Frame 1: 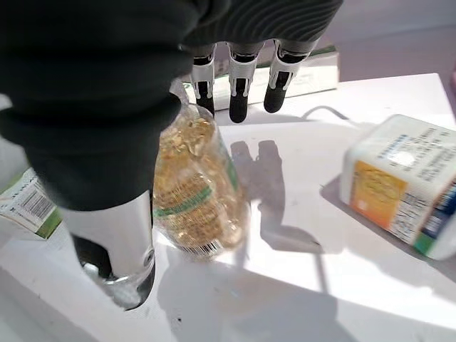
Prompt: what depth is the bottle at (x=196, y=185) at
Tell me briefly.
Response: Approximately 10 cm.

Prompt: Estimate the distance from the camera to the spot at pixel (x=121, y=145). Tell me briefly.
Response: That's 5 cm.

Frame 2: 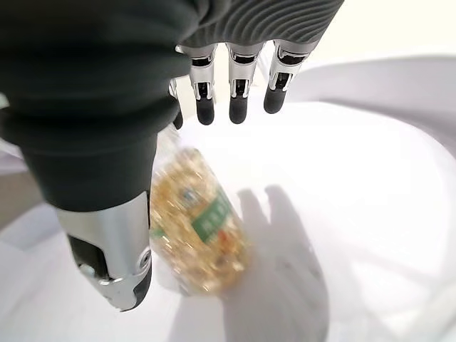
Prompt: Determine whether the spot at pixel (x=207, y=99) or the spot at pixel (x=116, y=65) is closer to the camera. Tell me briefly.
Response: the spot at pixel (x=116, y=65)

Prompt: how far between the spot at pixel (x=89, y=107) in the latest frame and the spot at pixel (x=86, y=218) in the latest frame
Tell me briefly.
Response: They're about 3 cm apart.

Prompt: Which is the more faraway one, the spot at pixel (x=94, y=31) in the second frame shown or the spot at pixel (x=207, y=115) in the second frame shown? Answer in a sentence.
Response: The spot at pixel (x=207, y=115) in the second frame shown is deeper.

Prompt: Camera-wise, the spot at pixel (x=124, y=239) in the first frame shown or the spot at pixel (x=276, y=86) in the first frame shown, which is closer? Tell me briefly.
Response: The spot at pixel (x=124, y=239) in the first frame shown.

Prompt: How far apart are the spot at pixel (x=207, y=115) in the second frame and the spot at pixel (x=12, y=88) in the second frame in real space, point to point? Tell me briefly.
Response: Roughly 12 cm.

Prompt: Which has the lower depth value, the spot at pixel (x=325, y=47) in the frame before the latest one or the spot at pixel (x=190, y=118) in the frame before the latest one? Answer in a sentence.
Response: It looks like the spot at pixel (x=190, y=118) in the frame before the latest one is nearer.

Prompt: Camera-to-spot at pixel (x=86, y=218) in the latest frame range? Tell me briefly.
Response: It's about 6 cm away.

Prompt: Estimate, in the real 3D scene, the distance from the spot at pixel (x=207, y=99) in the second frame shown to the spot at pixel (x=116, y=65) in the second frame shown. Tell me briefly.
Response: Close to 11 cm.

